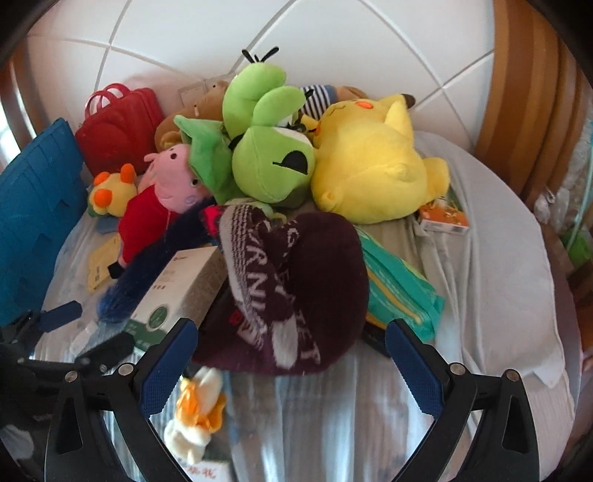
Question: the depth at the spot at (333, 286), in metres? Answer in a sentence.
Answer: Seen from the camera, the spot at (333, 286) lies at a depth of 0.168 metres.

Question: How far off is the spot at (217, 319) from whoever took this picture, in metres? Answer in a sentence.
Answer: The spot at (217, 319) lies at roughly 0.210 metres from the camera.

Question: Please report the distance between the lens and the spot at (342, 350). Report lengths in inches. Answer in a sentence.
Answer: From the viewpoint of this photo, the spot at (342, 350) is 5.8 inches away.

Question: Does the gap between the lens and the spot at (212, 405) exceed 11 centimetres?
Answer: yes

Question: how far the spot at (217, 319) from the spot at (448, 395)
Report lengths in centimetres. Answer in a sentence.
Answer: From the spot at (217, 319) to the spot at (448, 395) it is 20.3 centimetres.

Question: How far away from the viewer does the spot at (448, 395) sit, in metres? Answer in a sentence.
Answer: From the viewpoint of this photo, the spot at (448, 395) is 0.052 metres away.

